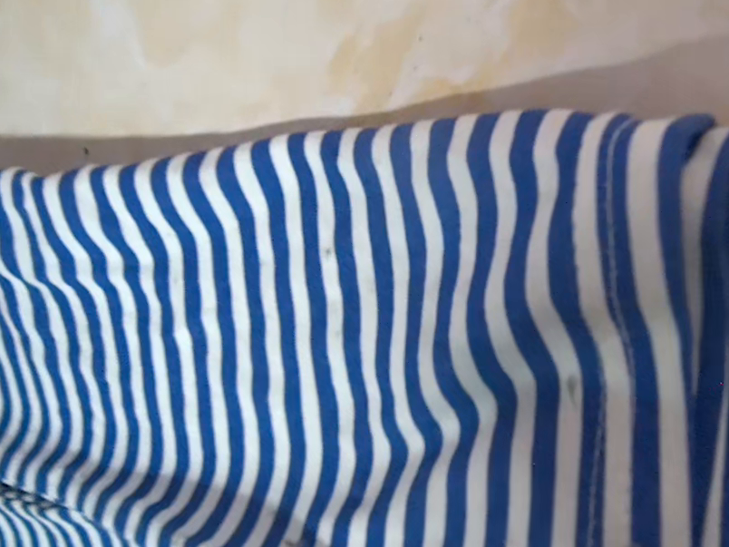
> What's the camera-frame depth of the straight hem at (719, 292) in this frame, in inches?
3.5
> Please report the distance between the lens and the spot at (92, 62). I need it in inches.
6.9
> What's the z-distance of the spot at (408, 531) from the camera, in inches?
5.1
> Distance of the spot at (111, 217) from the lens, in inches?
6.5
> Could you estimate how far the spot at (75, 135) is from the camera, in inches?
7.2
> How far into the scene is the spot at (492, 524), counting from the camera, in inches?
4.6
